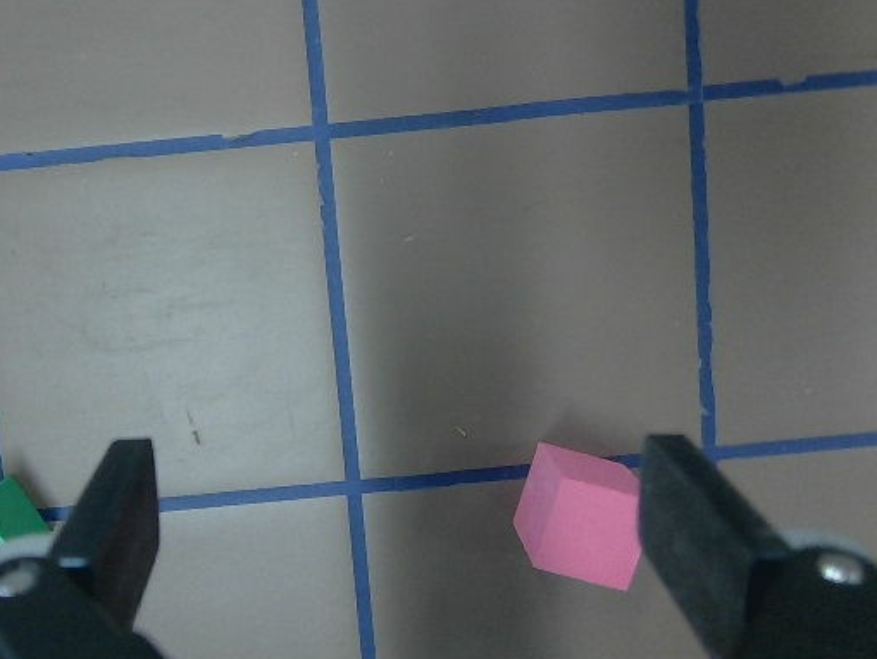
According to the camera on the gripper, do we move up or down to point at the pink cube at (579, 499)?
Down.

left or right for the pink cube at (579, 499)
Right.

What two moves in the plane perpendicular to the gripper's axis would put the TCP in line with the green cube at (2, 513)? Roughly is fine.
23 centimeters to the left; 19 centimeters down.

